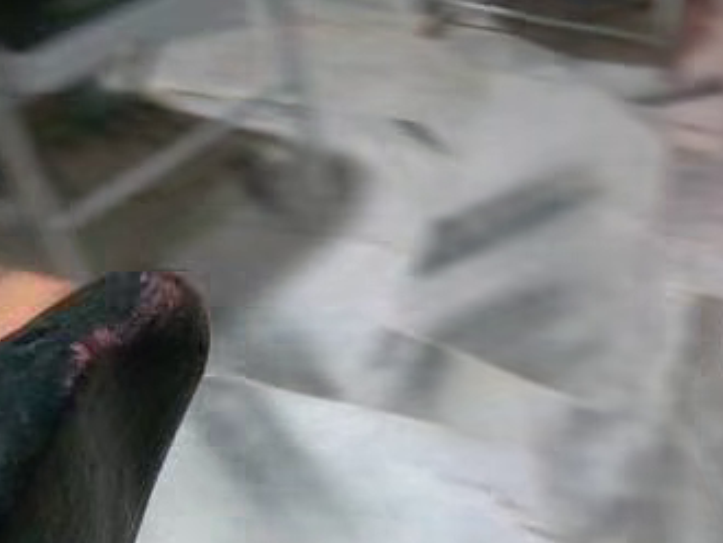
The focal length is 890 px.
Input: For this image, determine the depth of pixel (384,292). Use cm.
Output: 113.7 centimeters
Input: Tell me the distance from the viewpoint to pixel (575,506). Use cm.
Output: 91.4 centimeters
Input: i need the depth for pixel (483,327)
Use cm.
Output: 109.2 centimeters
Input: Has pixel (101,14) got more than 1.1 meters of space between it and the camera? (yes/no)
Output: no
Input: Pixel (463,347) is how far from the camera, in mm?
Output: 1069 millimeters
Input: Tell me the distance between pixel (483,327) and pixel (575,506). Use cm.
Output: 25.8 centimeters
